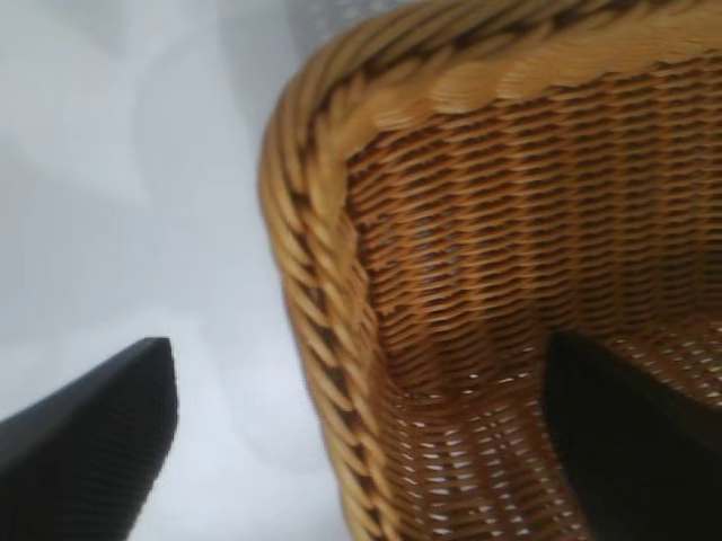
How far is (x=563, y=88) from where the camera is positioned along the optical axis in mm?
215

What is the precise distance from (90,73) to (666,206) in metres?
0.225

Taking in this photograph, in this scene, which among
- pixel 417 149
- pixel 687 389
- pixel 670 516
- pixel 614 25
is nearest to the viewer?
pixel 670 516

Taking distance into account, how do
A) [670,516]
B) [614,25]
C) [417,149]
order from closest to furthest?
[670,516] → [614,25] → [417,149]

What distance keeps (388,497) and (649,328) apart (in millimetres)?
166

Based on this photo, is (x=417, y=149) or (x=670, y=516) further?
(x=417, y=149)

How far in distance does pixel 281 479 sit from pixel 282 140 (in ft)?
0.617

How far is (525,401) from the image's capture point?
9.77 inches

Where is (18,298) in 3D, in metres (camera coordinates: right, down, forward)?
(-0.124, 0.015, 0.209)

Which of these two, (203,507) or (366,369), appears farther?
(203,507)

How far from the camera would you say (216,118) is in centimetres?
20.8

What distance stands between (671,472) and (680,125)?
0.630 feet

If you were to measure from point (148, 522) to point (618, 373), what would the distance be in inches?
8.94

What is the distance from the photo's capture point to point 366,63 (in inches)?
4.87

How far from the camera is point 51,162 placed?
19.8cm

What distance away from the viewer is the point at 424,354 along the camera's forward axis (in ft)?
0.796

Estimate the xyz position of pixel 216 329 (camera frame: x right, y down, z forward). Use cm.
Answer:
(-6.0, 3.0, 23.2)

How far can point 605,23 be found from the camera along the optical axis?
14.4cm

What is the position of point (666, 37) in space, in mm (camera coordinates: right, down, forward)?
(105, -77, 207)

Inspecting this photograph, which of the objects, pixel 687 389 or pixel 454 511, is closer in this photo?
pixel 454 511

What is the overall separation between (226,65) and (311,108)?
0.306ft

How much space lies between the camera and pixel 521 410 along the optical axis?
245mm

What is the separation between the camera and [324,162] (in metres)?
0.130
